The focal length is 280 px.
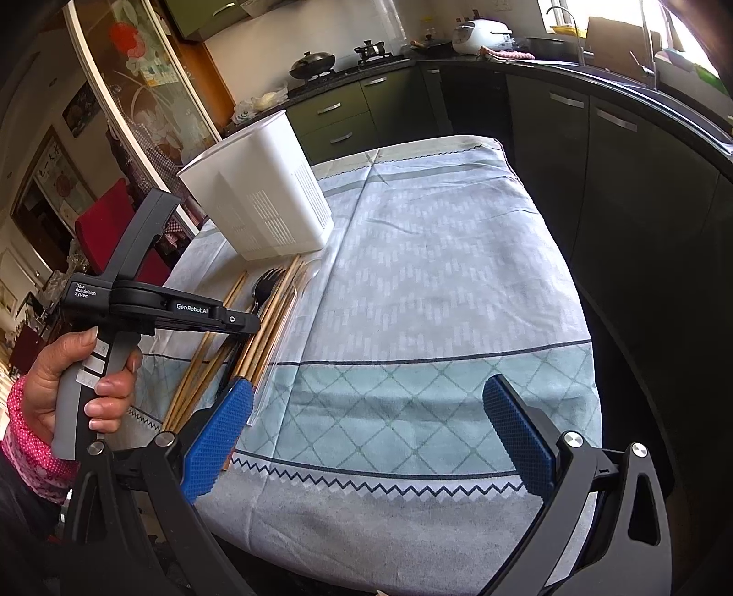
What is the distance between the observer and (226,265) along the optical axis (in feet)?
1.259

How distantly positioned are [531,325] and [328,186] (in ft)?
1.196

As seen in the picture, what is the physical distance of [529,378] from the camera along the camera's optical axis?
0.525 ft

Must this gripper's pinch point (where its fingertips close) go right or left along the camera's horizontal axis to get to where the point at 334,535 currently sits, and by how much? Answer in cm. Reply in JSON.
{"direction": "left", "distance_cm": 2.0}

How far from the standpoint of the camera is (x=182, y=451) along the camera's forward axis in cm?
6.4

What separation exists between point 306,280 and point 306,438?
164 mm

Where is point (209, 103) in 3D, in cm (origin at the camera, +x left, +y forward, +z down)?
(98.3, 126.3, -126.5)

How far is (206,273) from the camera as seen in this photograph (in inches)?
15.51

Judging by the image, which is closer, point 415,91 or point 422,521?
point 422,521

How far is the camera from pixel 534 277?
204 millimetres

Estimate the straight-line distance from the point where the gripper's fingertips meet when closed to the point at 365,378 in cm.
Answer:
7.7

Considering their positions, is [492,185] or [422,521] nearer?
[422,521]

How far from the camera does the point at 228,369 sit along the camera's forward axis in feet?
0.827

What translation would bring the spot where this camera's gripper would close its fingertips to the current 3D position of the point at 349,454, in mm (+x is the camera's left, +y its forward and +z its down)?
(11, 40, 65)

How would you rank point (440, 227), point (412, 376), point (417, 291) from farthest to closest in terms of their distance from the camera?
point (440, 227) → point (417, 291) → point (412, 376)

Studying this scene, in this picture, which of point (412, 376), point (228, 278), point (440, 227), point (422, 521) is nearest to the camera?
point (422, 521)

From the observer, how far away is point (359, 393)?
195 mm

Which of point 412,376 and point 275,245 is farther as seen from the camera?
point 275,245

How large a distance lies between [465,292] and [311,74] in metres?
1.918

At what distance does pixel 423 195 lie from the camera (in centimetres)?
32.8

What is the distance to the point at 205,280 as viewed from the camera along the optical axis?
1.245 feet

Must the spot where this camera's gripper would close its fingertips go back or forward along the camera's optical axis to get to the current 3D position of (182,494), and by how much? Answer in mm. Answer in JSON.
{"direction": "back", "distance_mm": 83}

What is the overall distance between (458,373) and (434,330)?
4.1 centimetres

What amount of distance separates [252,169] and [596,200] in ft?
2.815

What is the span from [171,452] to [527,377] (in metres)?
0.194

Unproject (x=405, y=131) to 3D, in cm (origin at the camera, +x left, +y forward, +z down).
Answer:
(-26.9, 159.2, -111.6)

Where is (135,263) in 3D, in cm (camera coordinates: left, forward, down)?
(15.4, 14.3, -2.6)
